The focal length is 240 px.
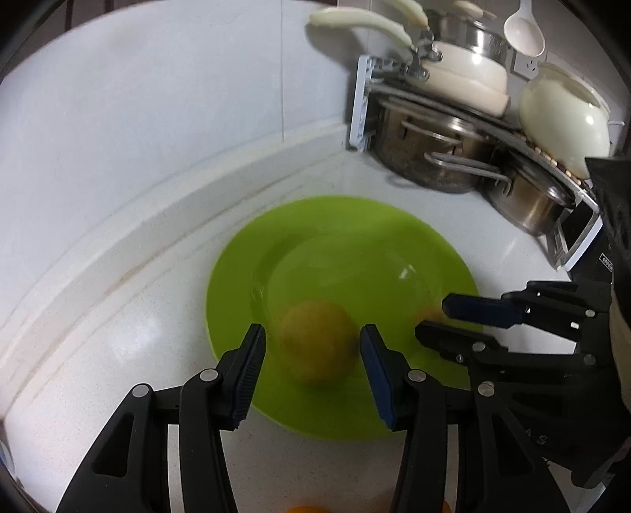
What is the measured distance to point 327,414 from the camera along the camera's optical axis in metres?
0.123

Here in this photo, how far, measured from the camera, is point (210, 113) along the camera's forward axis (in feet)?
0.619

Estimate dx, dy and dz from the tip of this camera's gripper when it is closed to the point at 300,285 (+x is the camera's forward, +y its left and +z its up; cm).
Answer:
(6.3, 1.0, 2.1)

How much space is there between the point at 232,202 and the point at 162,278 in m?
0.118

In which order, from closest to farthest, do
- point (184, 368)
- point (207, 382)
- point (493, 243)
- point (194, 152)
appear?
point (207, 382)
point (184, 368)
point (194, 152)
point (493, 243)

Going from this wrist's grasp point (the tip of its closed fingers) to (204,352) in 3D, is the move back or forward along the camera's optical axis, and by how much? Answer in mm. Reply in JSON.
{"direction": "forward", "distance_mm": 28}

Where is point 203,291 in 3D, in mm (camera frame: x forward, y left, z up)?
(192, 94, -21)

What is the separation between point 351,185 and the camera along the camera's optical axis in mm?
304

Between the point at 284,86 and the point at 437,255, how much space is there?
256mm

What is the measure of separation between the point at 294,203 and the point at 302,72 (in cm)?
18.2

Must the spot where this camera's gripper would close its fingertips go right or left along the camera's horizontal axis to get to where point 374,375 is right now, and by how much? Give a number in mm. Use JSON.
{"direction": "right", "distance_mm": 25}

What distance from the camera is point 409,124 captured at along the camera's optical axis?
0.251m

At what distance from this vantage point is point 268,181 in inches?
11.35

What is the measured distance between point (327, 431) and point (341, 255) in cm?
14.5

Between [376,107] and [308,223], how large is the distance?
23.4cm

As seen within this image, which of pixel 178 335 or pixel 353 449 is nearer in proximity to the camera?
pixel 353 449

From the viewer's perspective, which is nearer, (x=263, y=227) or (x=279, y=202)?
(x=263, y=227)

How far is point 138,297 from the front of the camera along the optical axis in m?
0.183

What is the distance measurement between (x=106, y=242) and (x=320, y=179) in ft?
0.875

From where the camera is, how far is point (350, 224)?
235 mm

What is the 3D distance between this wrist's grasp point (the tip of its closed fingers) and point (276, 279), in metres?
0.076

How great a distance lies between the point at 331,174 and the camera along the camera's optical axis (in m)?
0.319

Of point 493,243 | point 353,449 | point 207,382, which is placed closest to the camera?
point 207,382

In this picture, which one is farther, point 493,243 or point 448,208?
point 448,208

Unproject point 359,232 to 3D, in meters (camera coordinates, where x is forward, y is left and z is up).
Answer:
(0.232, -0.046, 0.034)

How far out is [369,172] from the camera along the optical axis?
13.06 inches

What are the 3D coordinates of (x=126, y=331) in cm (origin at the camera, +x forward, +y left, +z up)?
(16.1, 16.4, -5.6)
